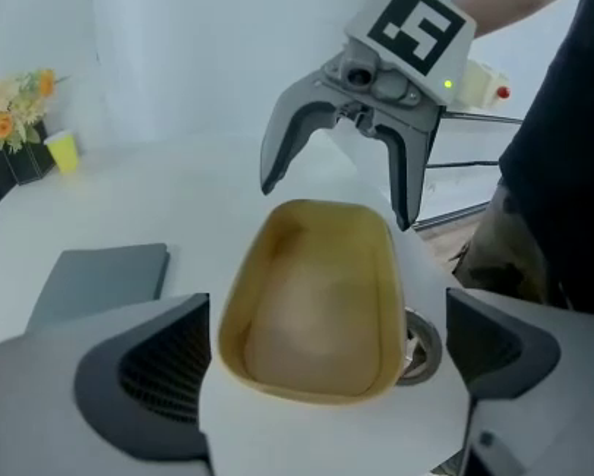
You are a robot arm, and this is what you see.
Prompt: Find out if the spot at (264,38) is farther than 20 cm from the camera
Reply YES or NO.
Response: YES.

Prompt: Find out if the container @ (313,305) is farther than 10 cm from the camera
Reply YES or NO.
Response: YES.

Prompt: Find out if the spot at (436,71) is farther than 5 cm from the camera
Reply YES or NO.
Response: YES.

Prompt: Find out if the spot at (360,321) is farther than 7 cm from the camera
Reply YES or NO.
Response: YES.

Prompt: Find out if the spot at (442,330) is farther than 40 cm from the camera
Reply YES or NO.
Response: NO.

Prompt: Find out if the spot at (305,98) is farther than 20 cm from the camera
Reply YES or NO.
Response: NO.

